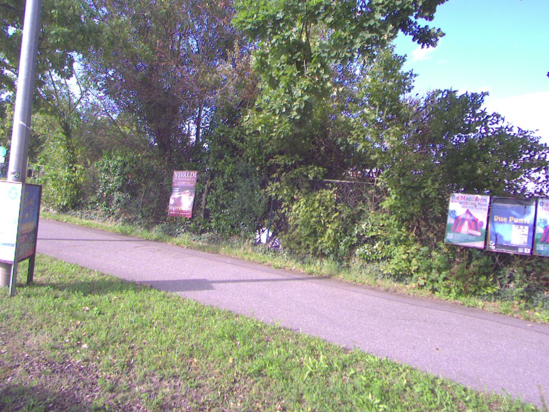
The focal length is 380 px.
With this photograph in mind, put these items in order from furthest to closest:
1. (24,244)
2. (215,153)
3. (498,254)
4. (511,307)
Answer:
1. (215,153)
2. (498,254)
3. (511,307)
4. (24,244)

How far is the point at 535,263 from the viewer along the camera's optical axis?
6.15 meters

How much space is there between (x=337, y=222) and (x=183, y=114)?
4.67m

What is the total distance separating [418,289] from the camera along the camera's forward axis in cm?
674

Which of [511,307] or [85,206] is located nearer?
[511,307]

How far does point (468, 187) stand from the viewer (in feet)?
23.4

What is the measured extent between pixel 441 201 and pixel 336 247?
2.09 meters

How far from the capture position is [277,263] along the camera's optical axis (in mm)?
7957

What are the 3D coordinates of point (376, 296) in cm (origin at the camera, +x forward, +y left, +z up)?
(624, -165, -141)

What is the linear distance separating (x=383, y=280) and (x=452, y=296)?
119 centimetres

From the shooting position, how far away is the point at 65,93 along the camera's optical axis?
13224 millimetres

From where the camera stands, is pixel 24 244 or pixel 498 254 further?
pixel 498 254

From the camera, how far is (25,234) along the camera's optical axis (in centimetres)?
433

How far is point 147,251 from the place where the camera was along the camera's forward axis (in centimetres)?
799

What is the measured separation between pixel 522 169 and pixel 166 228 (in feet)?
26.1

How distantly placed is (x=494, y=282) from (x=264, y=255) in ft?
14.1

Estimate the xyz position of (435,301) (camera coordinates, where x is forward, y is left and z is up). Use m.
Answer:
(6.27, -2.60, -1.49)

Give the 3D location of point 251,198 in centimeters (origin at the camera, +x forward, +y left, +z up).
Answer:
(887, 54, 17)

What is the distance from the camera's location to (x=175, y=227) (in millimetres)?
9898

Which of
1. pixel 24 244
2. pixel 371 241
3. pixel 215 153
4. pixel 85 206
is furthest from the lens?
pixel 85 206

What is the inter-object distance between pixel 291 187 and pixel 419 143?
2815 millimetres

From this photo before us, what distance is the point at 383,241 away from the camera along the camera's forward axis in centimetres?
741
